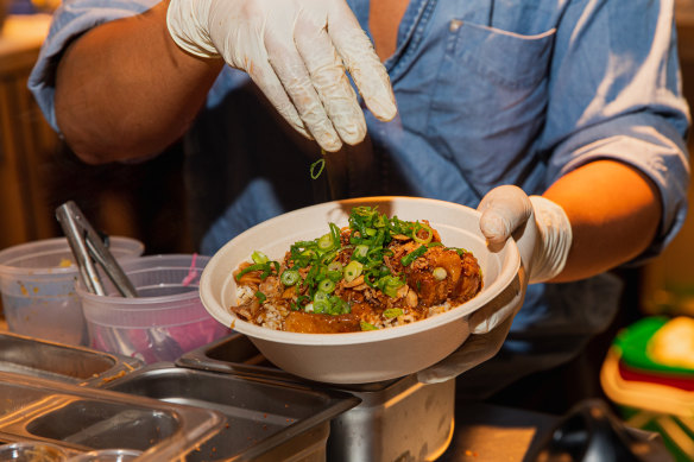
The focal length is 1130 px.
Work out how far the metal tray @ column 364, row 424 is from the camera's viewpoint.
A) 142 cm
B) 25 cm
C) 79 cm
D) 44 cm
=> C
In the real world, how long is the white paper bowl @ column 373, row 342?
A) 32 cm
B) 53 cm
C) 20 cm
=> C
I need to know which is nearer the camera, the white paper bowl @ column 373, row 342 or the food warmer tray @ column 245, row 412.
A) the white paper bowl
B) the food warmer tray
=> A
How far would I have to move to get from the metal tongs @ column 92, row 252 to the clear plastic container @ column 152, row 310 in a straight line?
A) 5 cm
B) 3 cm
C) 12 cm
D) 8 cm
=> D
